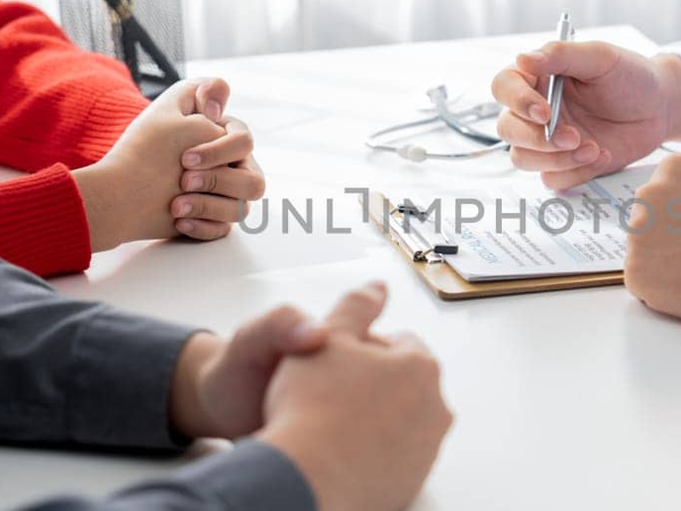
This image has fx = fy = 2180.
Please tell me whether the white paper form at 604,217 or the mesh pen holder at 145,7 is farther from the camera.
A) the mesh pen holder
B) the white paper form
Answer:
A)
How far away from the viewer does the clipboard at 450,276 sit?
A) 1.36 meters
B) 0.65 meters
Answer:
A)
